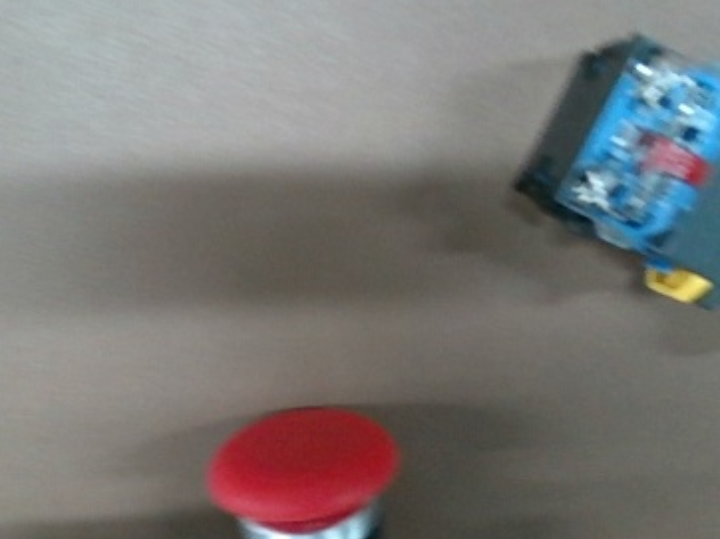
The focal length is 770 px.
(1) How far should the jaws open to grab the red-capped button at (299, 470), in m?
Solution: Around 0.038 metres
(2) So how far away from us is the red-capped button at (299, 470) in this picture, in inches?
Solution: Around 6.0 inches
